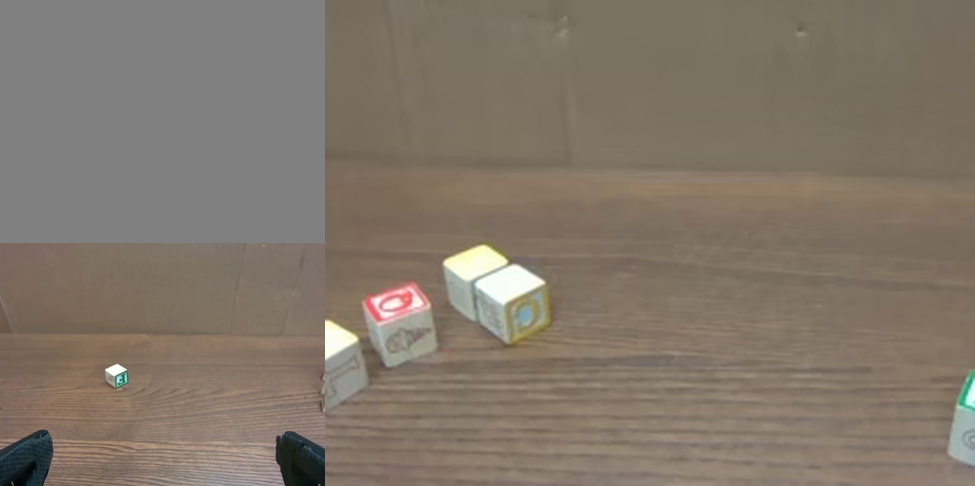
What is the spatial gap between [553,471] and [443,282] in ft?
0.615

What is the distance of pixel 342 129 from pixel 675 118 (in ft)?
1.007

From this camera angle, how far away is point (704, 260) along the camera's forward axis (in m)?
0.506

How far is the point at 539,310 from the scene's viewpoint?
43.8cm

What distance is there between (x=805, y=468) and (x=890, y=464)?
3.9cm

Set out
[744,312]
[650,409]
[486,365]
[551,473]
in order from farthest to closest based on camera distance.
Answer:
1. [744,312]
2. [486,365]
3. [650,409]
4. [551,473]

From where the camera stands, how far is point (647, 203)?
1.915ft

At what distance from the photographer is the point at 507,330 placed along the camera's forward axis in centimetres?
42.8

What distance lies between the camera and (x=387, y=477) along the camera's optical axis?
0.349 m

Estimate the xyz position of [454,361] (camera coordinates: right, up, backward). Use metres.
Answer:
(-0.108, -0.065, -0.422)

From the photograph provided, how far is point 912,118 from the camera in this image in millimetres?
586

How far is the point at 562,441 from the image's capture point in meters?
0.366

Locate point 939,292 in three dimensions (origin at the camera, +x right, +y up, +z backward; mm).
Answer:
(180, -30, -462)

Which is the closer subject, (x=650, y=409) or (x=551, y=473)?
(x=551, y=473)

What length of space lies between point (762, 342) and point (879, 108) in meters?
0.260

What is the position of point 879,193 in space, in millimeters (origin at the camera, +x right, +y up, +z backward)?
(182, 39, -585)

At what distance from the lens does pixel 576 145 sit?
64.6cm

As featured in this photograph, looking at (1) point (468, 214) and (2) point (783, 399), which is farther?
(1) point (468, 214)

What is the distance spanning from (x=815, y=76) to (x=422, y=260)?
329 mm

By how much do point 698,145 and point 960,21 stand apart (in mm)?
226

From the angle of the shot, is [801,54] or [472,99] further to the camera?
[472,99]

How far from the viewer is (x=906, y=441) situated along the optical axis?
35.4 centimetres

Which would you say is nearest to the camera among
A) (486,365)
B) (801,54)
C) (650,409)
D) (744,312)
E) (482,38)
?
(650,409)
